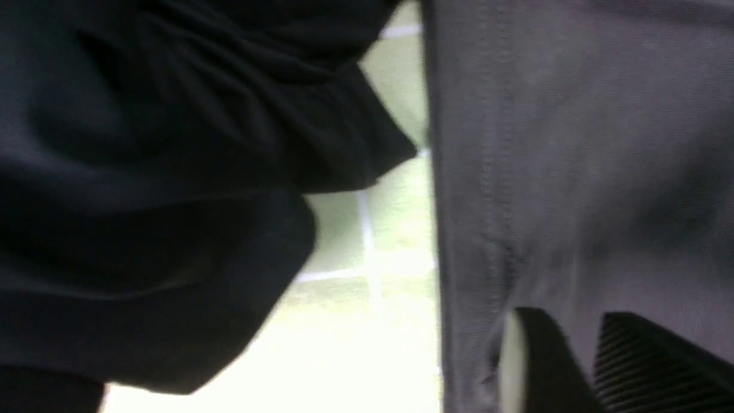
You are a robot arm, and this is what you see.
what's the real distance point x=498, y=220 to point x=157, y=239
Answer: Straight line: 4.2 inches.
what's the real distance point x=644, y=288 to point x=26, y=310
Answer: Straight line: 6.6 inches.
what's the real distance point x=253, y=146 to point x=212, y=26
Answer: Straight line: 1.3 inches.
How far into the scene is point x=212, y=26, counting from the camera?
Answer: Depth: 5.5 inches.
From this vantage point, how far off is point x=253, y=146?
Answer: Looks like 5.8 inches.
